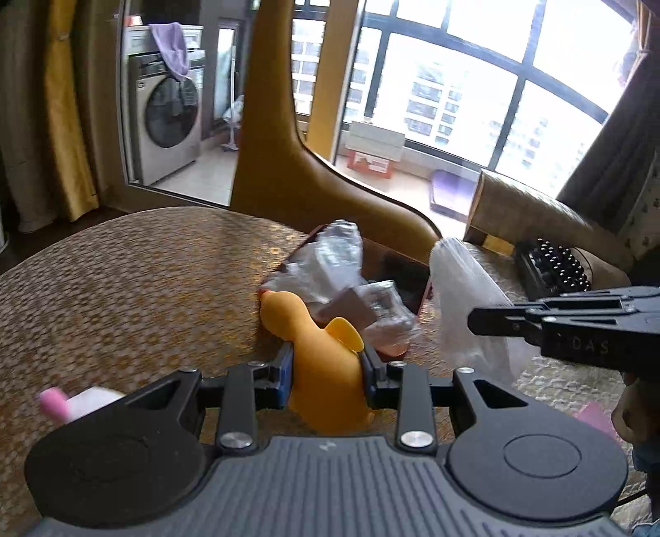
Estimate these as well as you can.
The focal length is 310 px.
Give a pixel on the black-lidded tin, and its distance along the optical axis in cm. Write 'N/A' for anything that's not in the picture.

N/A

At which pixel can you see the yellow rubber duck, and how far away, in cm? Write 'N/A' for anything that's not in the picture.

(318,351), 12.3 cm

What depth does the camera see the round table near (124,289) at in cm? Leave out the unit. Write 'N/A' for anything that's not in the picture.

37.0

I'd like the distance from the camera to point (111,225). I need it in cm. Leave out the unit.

47.1

